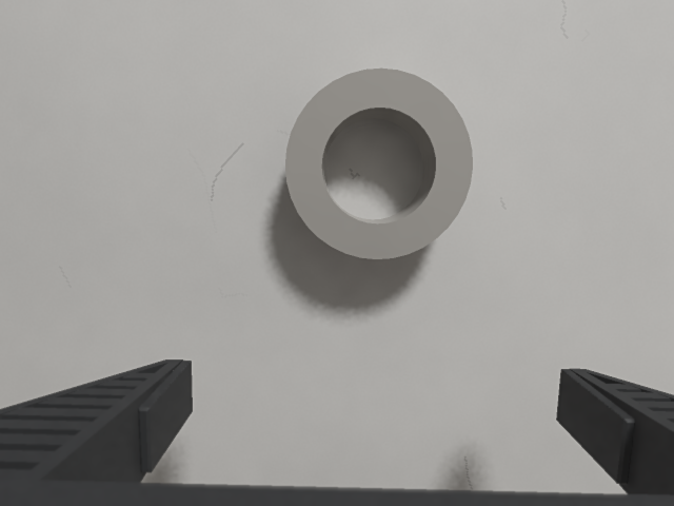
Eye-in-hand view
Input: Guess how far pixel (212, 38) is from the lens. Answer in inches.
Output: 5.4 in
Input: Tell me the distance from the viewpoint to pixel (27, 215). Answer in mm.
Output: 145 mm
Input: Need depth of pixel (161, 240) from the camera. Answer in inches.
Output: 5.7 in
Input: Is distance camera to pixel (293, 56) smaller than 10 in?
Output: yes
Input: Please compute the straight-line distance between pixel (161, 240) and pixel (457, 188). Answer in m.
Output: 0.095 m
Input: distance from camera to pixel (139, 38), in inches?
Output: 5.4 in
